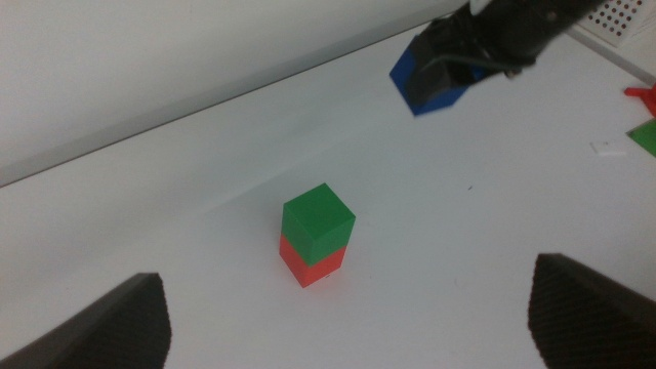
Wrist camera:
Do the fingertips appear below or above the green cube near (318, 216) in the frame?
Below.
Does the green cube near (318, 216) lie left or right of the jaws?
Left.
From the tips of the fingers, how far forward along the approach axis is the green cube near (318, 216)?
11.3 inches.
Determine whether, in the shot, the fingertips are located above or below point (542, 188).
Below.
